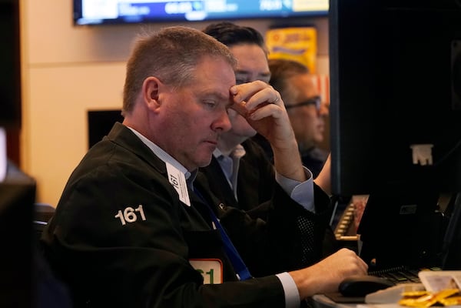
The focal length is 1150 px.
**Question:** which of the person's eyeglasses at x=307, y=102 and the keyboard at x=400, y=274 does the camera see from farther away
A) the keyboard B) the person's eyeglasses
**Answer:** B

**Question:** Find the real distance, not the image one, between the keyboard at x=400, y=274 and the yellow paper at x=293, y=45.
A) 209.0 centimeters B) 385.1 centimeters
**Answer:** A

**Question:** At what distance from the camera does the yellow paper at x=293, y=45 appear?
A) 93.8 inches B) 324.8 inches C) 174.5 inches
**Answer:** C

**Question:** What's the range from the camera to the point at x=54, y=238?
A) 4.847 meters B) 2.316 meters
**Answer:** B

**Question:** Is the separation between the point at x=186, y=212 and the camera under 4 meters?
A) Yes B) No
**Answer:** A

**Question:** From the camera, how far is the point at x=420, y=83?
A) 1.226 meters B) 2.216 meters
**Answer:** B

